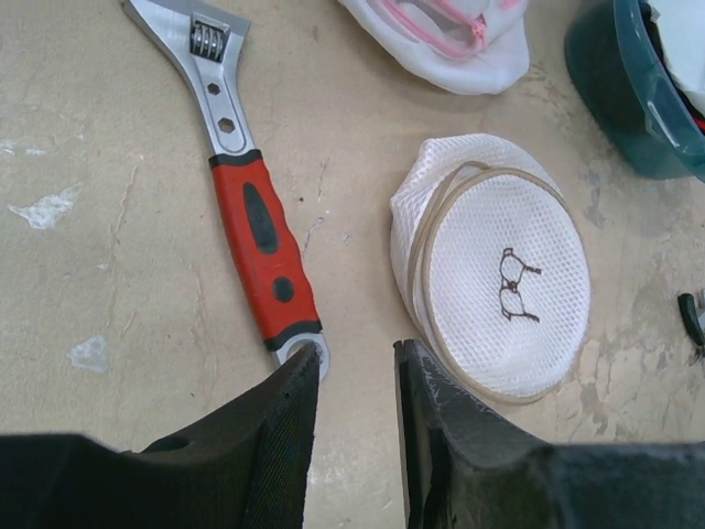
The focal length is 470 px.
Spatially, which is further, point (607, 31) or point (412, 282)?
point (607, 31)

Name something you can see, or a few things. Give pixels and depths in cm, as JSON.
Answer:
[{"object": "red-handled wrench", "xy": [257, 236], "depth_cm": 25.8}]

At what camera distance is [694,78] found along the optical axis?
0.399 metres

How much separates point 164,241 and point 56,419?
9.3 centimetres

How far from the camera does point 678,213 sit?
51.3 centimetres

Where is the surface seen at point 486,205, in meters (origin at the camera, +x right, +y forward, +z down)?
(0.093, 0.321, -0.041)

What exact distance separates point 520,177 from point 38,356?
0.302m

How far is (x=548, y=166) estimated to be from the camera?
0.410 metres

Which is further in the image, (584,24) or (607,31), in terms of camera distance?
(584,24)

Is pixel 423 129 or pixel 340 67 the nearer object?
pixel 340 67

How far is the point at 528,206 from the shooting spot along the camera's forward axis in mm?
339

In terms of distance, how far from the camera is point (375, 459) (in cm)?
28.8

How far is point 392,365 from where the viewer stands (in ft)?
0.995

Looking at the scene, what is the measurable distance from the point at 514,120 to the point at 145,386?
13.44 inches

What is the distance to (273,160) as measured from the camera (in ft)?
0.937

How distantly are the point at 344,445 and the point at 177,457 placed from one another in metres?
0.231

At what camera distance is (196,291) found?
0.832 ft

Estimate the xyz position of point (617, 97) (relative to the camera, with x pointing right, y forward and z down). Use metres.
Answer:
(0.243, 0.415, -0.153)
